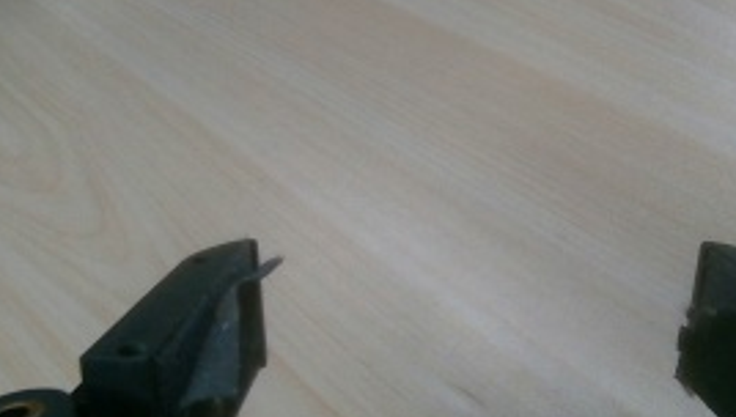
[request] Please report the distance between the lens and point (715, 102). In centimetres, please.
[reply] 16.7 centimetres.
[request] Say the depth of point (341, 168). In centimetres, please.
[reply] 18.2 centimetres.
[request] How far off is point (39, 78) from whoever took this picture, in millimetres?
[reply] 239 millimetres.
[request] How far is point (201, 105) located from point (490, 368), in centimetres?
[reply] 13.5 centimetres.
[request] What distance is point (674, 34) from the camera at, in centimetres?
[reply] 18.6 centimetres.
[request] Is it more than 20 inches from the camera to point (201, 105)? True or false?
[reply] False.
